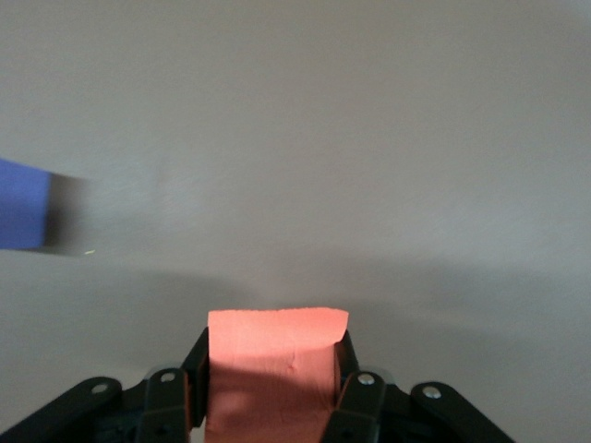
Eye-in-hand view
(1) What distance separates the orange block at (276, 365) from the camera?
Solution: Roughly 129 mm
(2) What depth does the camera see the spot at pixel (231, 156) at?
Solution: Roughly 276 mm
(3) How far does the camera sit from the spot at pixel (465, 135)?
Solution: Roughly 282 mm
(4) please estimate depth for the spot at pixel (496, 15)
Solution: Roughly 285 mm
(5) Let me know the depth of the spot at pixel (369, 113).
Solution: Roughly 280 mm
(6) For this image, determine the depth of the spot at pixel (464, 381).
Solution: Roughly 278 mm
(7) Tell me the distance from the viewpoint to the spot at pixel (67, 267).
Solution: Roughly 271 mm
(8) depth of the spot at pixel (58, 328)
Solution: Roughly 270 mm
